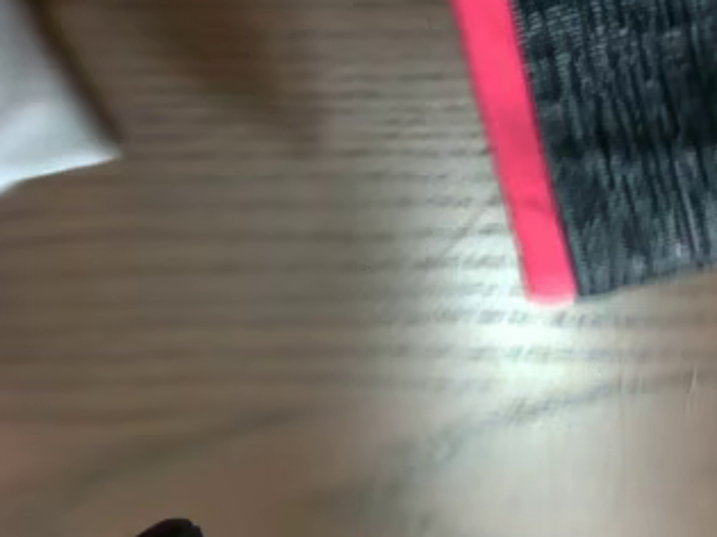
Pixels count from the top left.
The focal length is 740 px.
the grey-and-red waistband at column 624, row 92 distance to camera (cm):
13
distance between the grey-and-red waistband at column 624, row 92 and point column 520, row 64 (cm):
2
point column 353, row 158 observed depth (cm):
15
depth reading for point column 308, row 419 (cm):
18
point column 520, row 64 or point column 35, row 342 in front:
point column 520, row 64
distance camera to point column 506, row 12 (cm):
13
